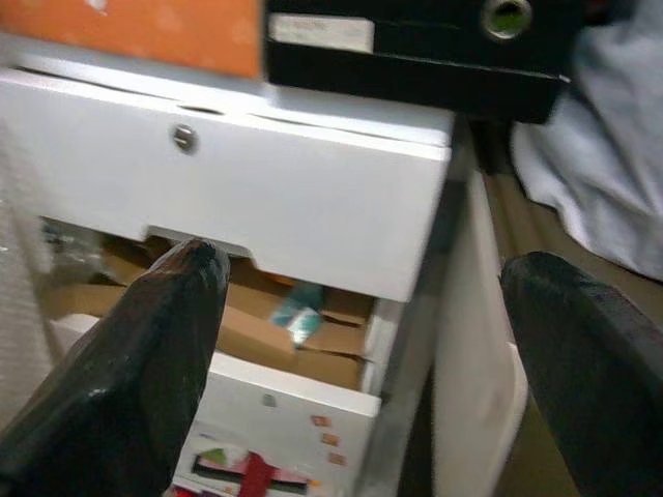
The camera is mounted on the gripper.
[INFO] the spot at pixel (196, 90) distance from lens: 0.333 metres
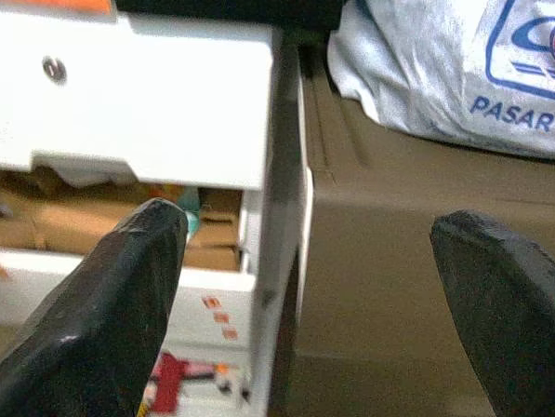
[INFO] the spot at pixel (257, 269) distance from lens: 0.548 metres
